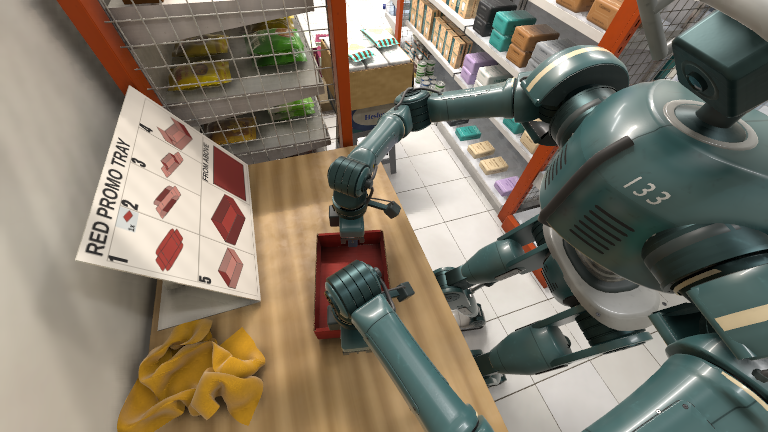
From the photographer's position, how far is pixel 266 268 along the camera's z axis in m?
0.661

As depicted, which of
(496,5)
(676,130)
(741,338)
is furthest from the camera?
(496,5)

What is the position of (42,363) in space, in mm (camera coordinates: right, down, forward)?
(-424, 183, 366)

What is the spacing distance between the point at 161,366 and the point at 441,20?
2469 millimetres

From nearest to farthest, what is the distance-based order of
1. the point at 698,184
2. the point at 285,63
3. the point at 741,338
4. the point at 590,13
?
1. the point at 741,338
2. the point at 698,184
3. the point at 285,63
4. the point at 590,13

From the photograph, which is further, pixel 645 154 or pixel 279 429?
pixel 279 429

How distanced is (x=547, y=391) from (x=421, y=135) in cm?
174.5

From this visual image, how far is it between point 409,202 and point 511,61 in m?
0.931

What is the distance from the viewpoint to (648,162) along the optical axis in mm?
360

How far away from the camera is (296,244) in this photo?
2.301 feet

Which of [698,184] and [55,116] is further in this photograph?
[55,116]

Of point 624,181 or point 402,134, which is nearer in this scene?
point 624,181

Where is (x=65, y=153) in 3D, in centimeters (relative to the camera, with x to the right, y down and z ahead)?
(-52.1, -10.2, 48.3)

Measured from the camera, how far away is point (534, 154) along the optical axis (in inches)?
55.87

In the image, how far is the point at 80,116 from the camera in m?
0.539

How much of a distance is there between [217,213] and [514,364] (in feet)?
2.651

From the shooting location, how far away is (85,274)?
1.522 ft

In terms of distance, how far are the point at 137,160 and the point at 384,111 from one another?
1159 millimetres

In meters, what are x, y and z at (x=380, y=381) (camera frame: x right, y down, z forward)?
(-0.006, 0.302, 0.538)

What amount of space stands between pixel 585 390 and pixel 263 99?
167.2cm

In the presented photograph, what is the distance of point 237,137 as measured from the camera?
2.978 ft

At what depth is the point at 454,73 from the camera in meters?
2.021

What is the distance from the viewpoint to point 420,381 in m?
0.322
